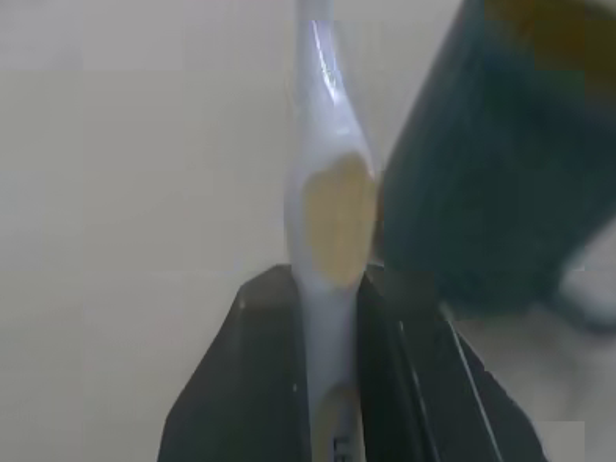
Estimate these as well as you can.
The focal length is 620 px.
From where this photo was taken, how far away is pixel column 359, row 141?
9cm.
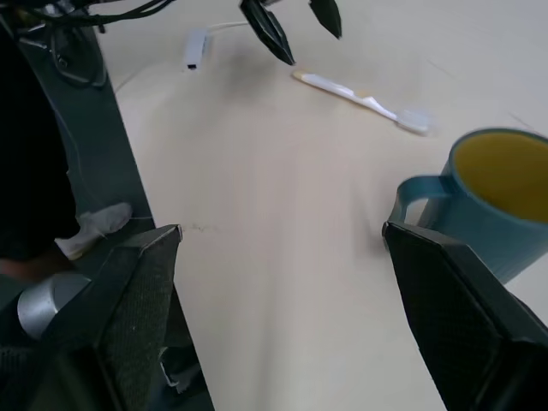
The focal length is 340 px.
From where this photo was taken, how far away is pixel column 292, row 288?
25cm.
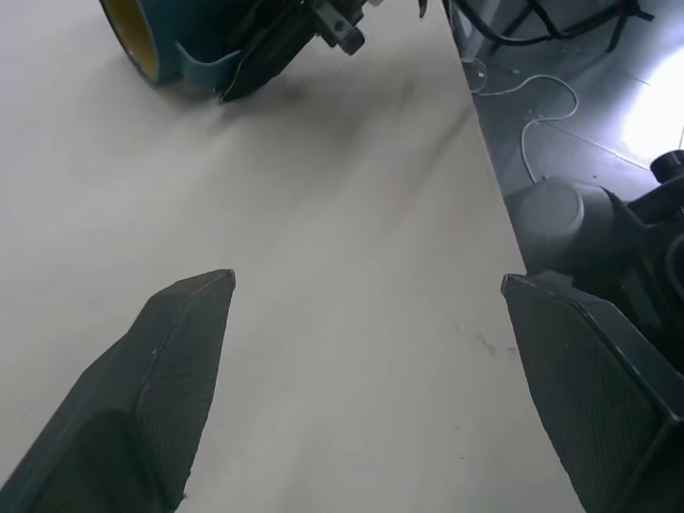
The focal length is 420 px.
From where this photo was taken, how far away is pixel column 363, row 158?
26cm.
